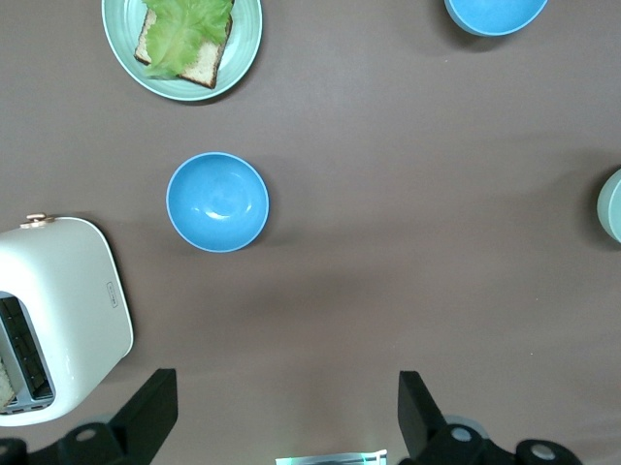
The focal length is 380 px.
To centre the toaster, which direction would be counterproductive to pan, left or right?
=> right
If x were measured rightward from the left edge, which of the blue bowl at [216, 196] and the image centre would have the higher x, the object or the centre?
=> the centre
